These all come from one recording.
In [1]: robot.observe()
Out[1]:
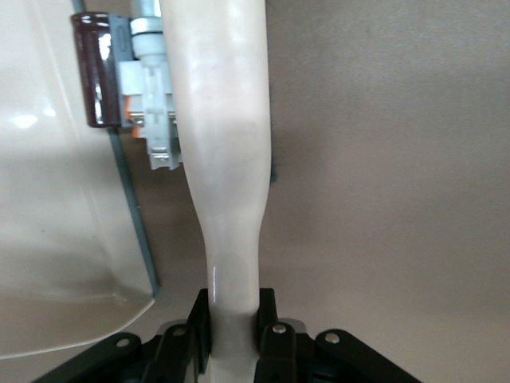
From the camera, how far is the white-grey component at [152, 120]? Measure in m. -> 0.138
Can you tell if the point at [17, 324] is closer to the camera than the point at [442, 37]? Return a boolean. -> False
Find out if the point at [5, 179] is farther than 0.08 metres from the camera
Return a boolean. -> True
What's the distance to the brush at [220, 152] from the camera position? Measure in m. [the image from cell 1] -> 0.129
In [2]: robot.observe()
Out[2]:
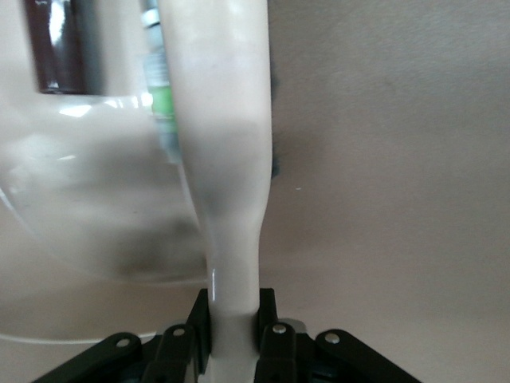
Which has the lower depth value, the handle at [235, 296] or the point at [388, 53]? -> handle at [235, 296]
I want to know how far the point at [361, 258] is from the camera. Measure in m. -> 0.185
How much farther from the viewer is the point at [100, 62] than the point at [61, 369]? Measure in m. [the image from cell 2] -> 0.065
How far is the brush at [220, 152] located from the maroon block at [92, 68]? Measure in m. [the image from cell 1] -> 0.073
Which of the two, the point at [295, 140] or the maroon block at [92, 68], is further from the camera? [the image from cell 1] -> point at [295, 140]
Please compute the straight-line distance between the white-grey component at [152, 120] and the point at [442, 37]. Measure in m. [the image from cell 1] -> 0.146
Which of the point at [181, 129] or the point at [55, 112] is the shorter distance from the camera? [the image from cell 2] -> point at [181, 129]
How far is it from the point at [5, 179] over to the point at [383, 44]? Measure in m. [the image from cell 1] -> 0.232
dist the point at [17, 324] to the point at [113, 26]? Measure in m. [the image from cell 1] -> 0.220
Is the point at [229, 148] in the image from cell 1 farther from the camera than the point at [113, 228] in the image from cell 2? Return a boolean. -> False
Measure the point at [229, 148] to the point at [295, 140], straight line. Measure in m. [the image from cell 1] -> 0.055
